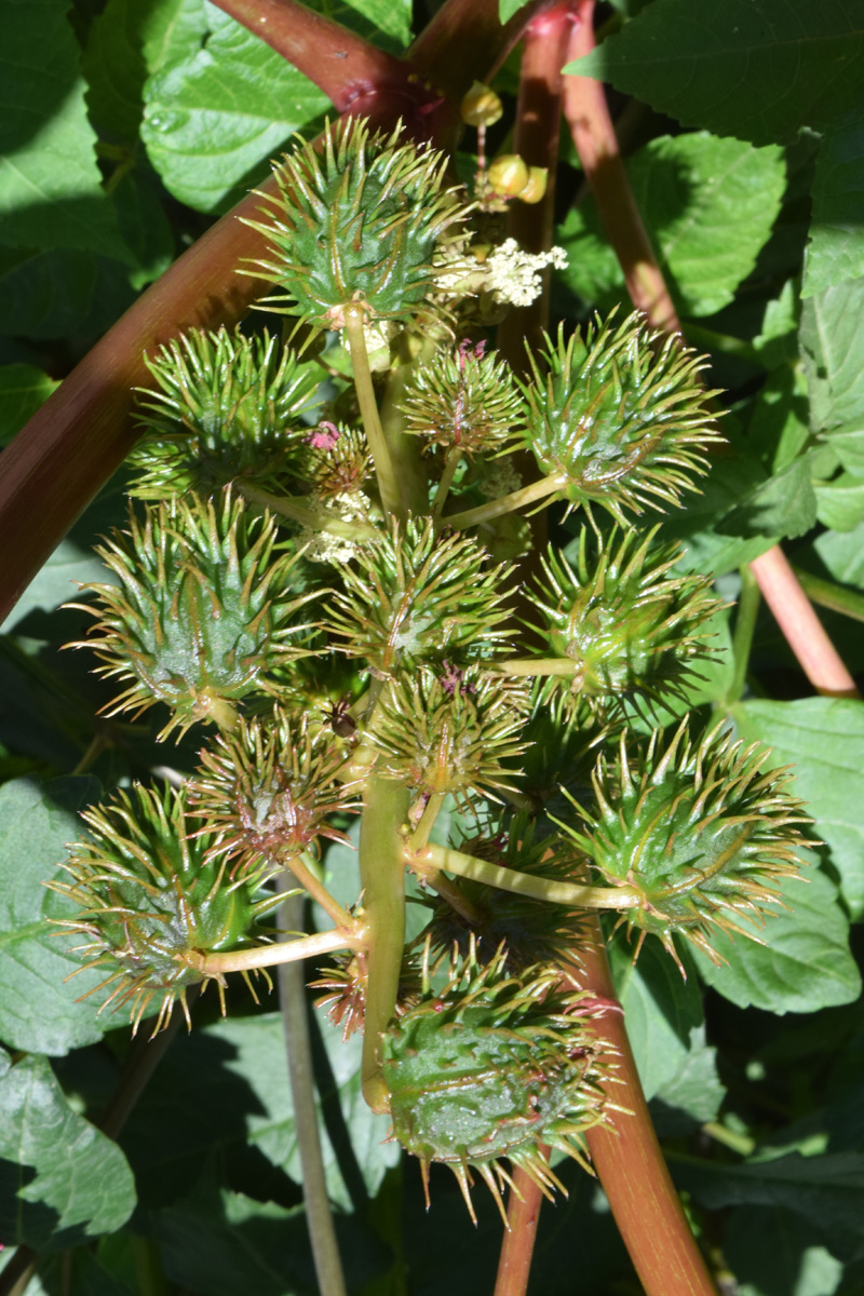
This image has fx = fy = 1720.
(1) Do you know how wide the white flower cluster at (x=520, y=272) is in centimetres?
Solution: 1cm
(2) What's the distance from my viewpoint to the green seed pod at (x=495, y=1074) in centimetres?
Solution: 18cm
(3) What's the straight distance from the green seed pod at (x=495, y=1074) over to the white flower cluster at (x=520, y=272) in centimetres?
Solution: 11cm
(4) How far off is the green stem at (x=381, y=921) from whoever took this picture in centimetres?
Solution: 19cm
